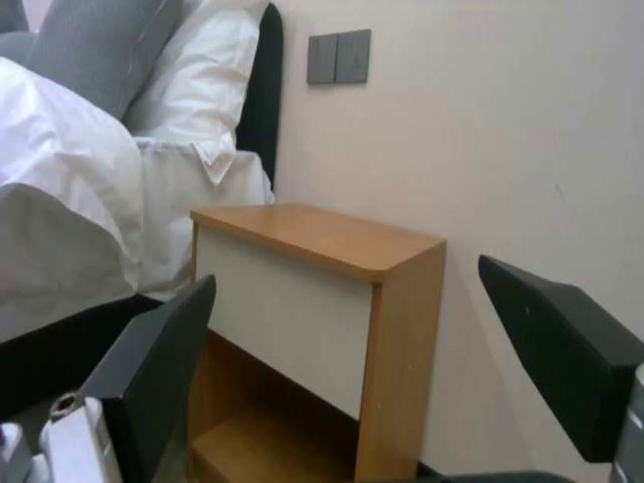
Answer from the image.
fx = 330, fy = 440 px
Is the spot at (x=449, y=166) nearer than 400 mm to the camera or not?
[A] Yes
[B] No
[B]
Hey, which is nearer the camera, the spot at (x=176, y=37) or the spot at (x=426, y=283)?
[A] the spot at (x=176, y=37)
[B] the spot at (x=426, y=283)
[B]
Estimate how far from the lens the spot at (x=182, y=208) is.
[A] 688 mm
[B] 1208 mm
[A]
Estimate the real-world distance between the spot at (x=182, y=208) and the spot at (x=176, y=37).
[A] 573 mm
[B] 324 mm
[B]
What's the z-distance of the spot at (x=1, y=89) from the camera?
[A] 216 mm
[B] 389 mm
[B]
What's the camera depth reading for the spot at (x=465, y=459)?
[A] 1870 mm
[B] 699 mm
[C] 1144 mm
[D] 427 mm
[B]
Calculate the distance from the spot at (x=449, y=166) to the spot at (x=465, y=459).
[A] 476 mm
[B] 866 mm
[A]
